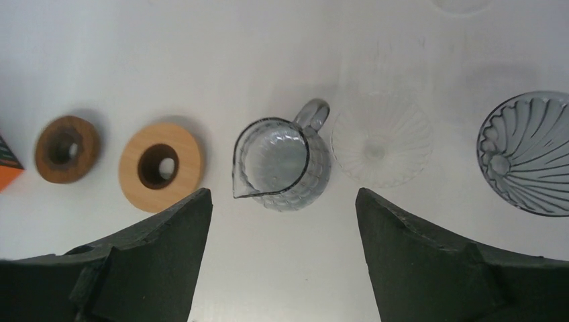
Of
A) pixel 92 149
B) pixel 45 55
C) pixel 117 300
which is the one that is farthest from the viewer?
pixel 45 55

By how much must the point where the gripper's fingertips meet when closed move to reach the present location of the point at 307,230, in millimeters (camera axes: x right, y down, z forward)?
(27, 68, 206)

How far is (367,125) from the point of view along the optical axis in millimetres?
361

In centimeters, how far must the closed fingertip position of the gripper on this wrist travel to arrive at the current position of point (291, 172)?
22.0

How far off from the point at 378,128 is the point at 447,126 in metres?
0.080

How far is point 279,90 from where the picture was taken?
15.38 inches

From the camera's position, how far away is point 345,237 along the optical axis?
1.134 feet

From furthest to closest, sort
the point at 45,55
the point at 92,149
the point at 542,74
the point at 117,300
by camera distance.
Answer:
the point at 45,55, the point at 92,149, the point at 542,74, the point at 117,300

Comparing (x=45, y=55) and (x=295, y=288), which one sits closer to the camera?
(x=295, y=288)

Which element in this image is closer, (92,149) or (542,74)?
(542,74)

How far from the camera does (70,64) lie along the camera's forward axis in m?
0.465

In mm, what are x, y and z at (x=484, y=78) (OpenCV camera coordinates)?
(238, -100, 344)

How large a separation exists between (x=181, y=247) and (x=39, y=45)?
0.583 metres

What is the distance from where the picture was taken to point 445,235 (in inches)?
3.40

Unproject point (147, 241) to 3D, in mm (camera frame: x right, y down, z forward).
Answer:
(-39, 23, 81)

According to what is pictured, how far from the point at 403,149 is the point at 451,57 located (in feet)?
0.431

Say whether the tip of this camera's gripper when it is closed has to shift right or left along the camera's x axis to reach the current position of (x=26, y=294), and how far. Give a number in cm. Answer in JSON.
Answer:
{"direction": "left", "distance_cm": 4.0}

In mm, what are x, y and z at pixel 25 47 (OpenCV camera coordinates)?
(-446, -193, 488)

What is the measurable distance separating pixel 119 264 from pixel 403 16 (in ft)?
1.382

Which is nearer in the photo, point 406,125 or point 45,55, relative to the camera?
point 406,125

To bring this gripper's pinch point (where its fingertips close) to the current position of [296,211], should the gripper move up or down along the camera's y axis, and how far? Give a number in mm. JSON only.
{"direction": "down", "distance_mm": 46}

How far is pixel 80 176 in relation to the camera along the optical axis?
400 mm

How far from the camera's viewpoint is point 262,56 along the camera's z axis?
40.3 cm

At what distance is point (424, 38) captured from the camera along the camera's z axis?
1.198 ft

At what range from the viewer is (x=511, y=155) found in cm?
31.2

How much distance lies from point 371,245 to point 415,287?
0.041 meters

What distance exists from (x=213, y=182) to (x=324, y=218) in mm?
153
